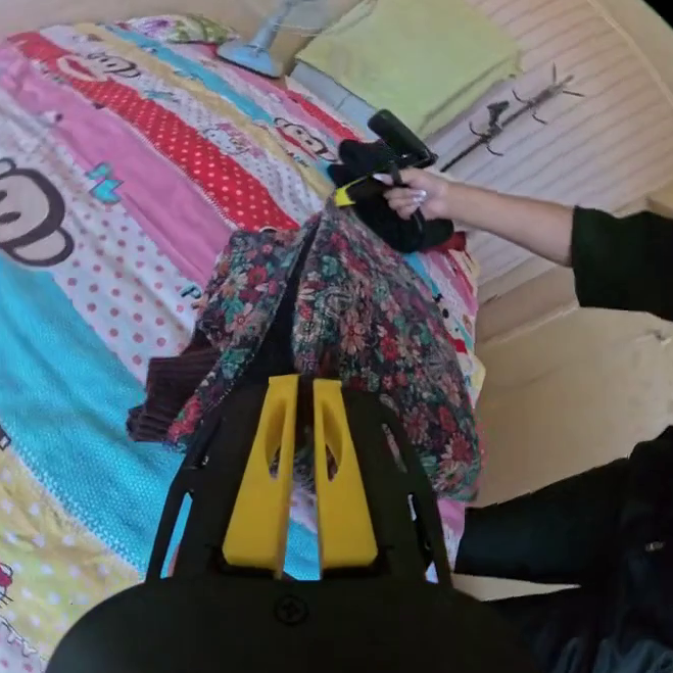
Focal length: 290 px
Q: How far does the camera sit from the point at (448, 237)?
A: 0.680 metres
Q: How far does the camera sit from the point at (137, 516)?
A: 0.142 metres
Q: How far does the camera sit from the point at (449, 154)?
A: 1.739 metres
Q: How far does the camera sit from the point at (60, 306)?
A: 0.167 metres
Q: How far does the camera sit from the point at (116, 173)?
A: 0.258 metres
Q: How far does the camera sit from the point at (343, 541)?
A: 0.058 metres
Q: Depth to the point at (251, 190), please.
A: 0.392 metres
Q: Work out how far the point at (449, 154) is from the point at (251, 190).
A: 1.936 metres
